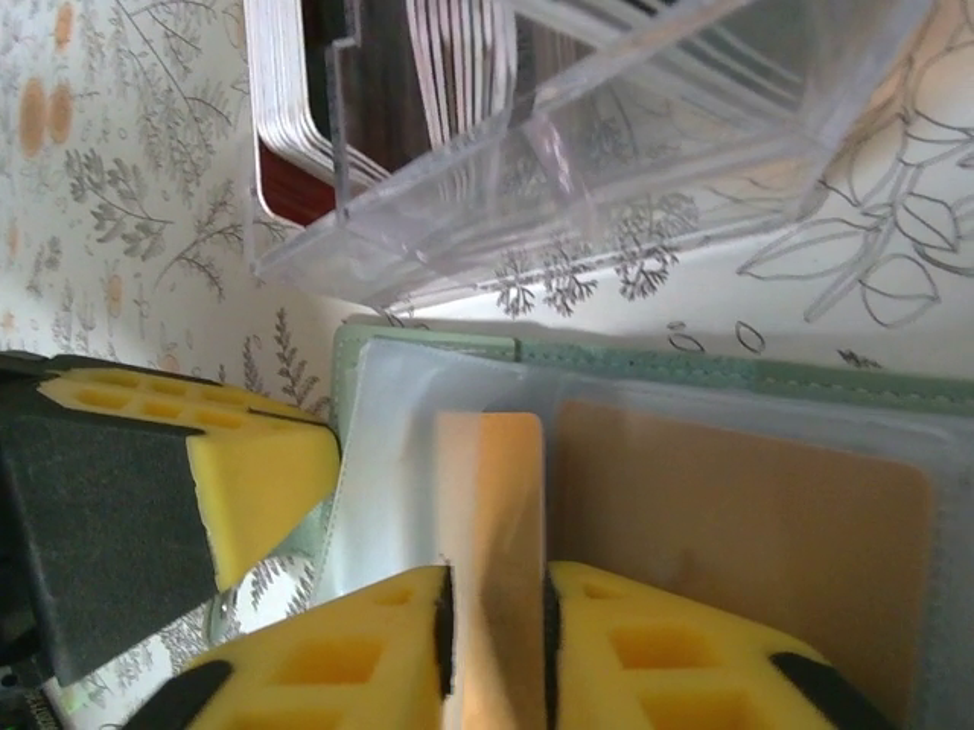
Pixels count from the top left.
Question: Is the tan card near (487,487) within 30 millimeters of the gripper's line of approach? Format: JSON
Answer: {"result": true}

